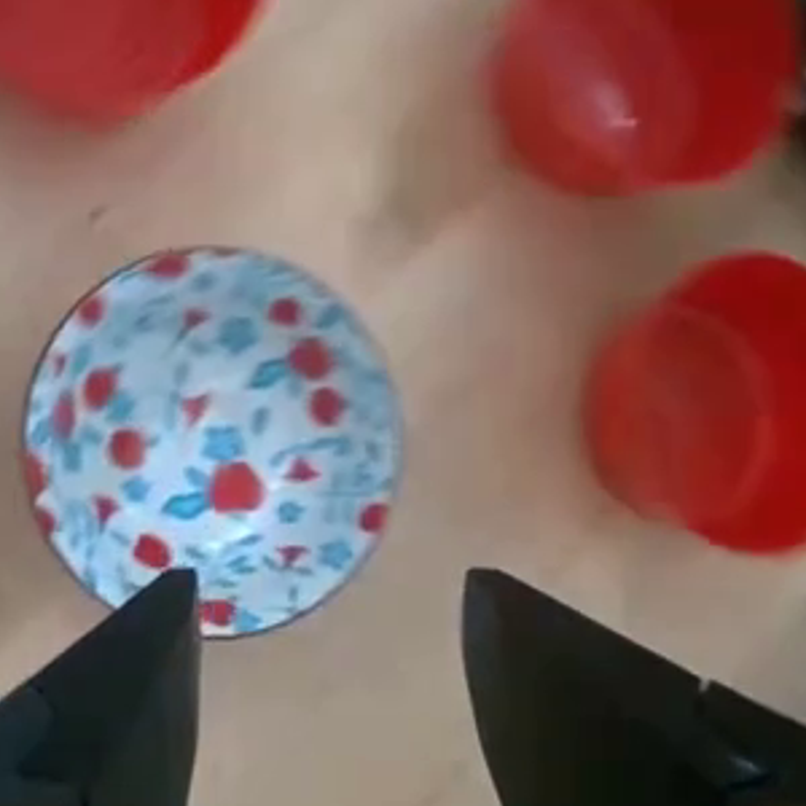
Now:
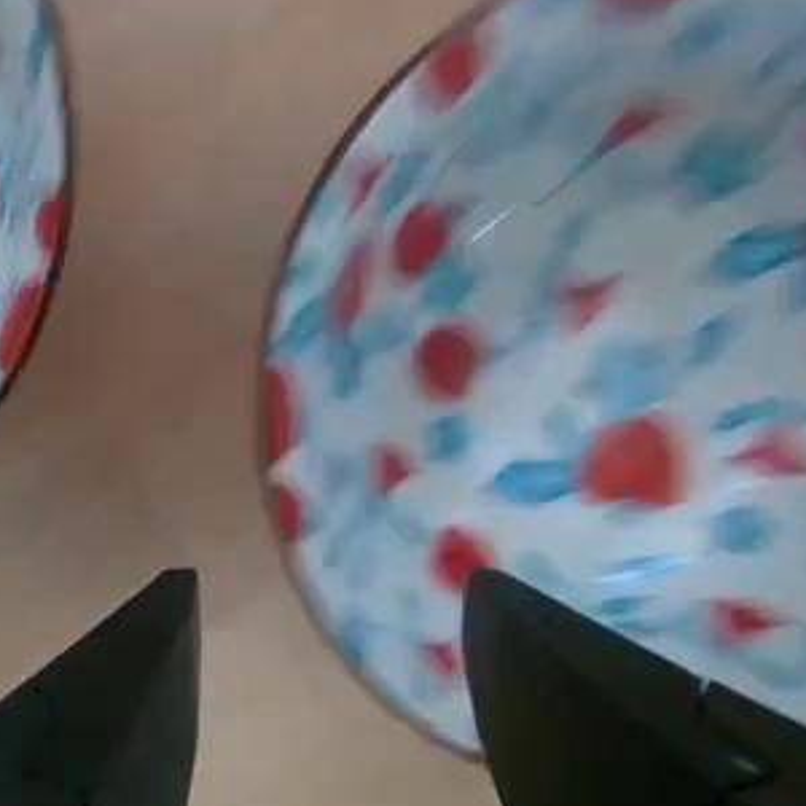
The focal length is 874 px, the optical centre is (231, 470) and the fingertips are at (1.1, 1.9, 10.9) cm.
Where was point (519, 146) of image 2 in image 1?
[141, 336]
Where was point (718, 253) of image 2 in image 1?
[252, 376]
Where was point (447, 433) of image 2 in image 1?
[134, 486]
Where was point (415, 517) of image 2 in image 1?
[123, 532]
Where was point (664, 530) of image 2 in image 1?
[256, 519]
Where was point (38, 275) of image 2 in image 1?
out of view
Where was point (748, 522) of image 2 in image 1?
[292, 507]
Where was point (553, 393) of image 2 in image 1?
[188, 457]
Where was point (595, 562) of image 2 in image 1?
[225, 542]
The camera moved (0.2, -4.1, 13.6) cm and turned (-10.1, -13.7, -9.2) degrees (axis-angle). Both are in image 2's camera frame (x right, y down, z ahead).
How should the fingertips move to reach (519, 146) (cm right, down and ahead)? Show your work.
In image 1: (141, 336)
Lens distortion: small
Without the rotation = (141, 336) rotated by (10.1, 13.7, 9.2) degrees = (388, 174)
Disparity in x = 388 - 519 = -131 px
Pixels from centre = 388 - 231 = 157 px
Depth = (focal length × move right - pixels from centre × move ahead) / disparity = (874 × 0.2 - 157 × 13.6) / (-131) = (174.8 - 2135.2) / (-131) = -1960.4 / (-131) = 15.0 cm
Right of the camera = (x - centre x) × depth / focal length = (519 - 231) × 15.0 / 874 = 4.9 cm
Down from the camera = (y - centre y) × depth / focal length = (146 - 470) × 15.0 / 874 = -5.6 cm
From the fingertips = (right, down, depth) - fingertips = (4.9, -5.6, 15.0) - (1.1, 1.9, 10.9) = (3.8, -7.5, 4.1) cm
If I closed now, would that point be between the fingertips? no
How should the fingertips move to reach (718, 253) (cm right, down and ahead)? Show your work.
In image 1: (252, 376)
Lens distortion: small
Without the rotation = (252, 376) rotated by (10.1, 13.7, 9.2) degrees = (500, 231)
Disparity in x = 500 - 718 = -218 px
Pixels from centre = 500 - 231 = 269 px
Depth = (focal length × move right - pixels from centre × move ahead) / disparity = (874 × 0.2 - 269 × 13.6) / (-218) = (174.8 - 3658.4) / (-218) = -3483.6 / (-218) = 16.0 cm
Right of the camera = (x - centre x) × depth / focal length = (718 - 231) × 16.0 / 874 = 8.9 cm
Down from the camera = (y - centre y) × depth / focal length = (253 - 470) × 16.0 / 874 = -4.0 cm
From the fingertips = (right, down, depth) - fingertips = (8.9, -4.0, 16.0) - (1.1, 1.9, 10.9) = (7.8, -5.9, 5.1) cm
If I closed now, would that point be between the fingertips? no
